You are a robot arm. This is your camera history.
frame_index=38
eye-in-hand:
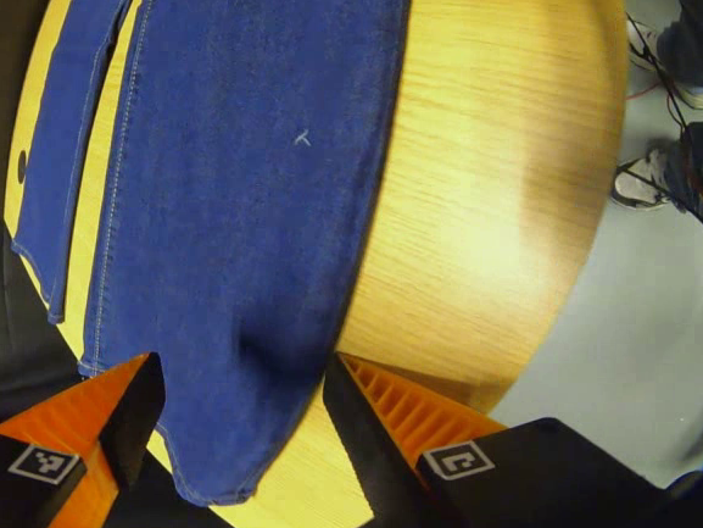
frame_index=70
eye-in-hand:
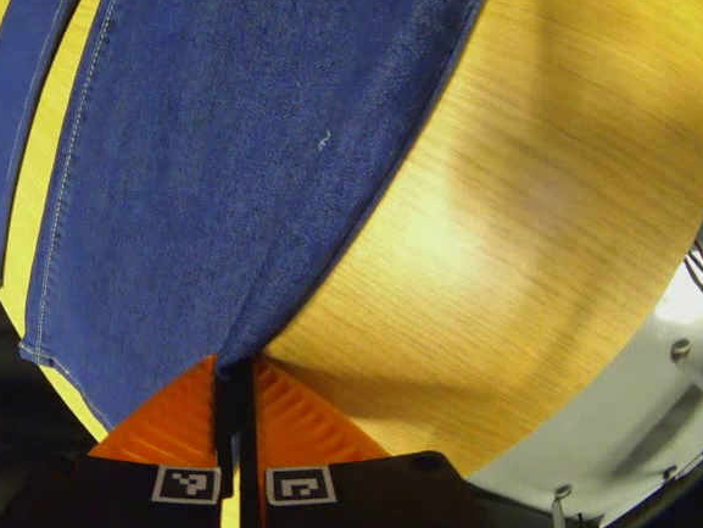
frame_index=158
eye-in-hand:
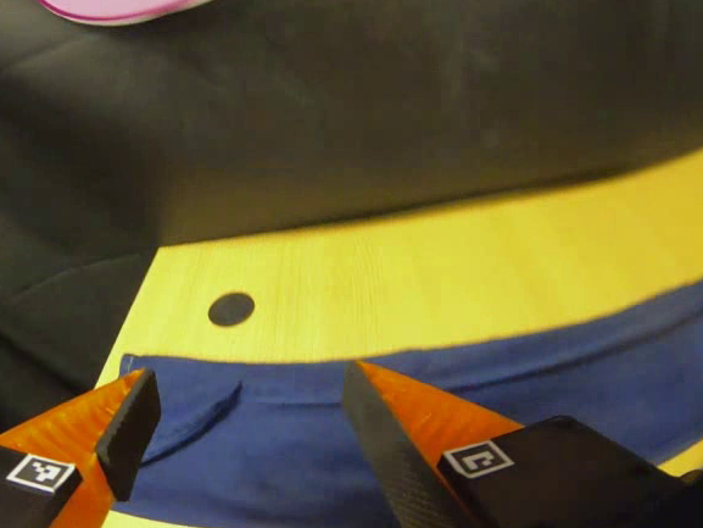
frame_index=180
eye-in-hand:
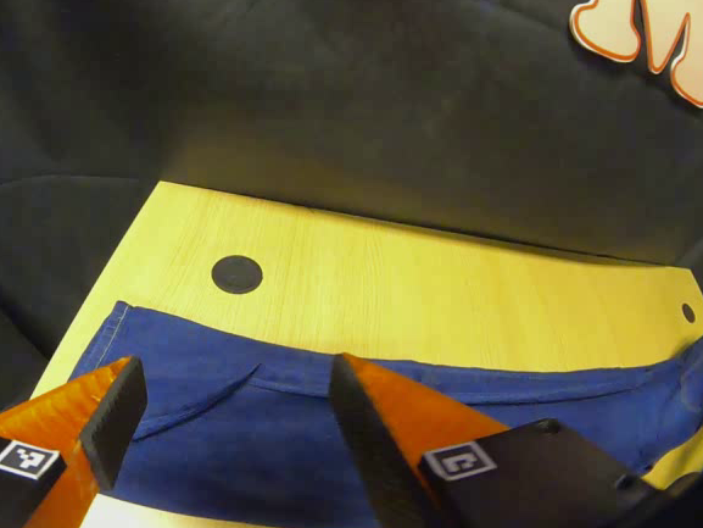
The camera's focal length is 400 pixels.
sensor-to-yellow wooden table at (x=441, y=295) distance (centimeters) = 40.2
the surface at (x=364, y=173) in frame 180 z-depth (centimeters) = 37.5
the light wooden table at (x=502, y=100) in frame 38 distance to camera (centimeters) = 11.2
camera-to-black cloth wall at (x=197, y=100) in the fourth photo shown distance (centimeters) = 29.2
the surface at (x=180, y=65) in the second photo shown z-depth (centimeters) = 13.5
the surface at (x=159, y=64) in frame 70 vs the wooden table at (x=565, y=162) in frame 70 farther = surface at (x=159, y=64) in frame 70
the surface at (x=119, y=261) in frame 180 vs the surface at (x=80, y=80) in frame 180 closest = surface at (x=80, y=80) in frame 180
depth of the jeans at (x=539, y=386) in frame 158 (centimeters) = 22.3
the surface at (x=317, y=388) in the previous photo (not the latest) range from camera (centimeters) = 24.6
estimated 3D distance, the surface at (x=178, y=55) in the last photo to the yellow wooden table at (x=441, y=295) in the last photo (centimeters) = 35.8
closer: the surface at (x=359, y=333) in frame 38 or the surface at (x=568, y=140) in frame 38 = surface at (x=568, y=140) in frame 38
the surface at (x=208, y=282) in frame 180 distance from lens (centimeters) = 34.3
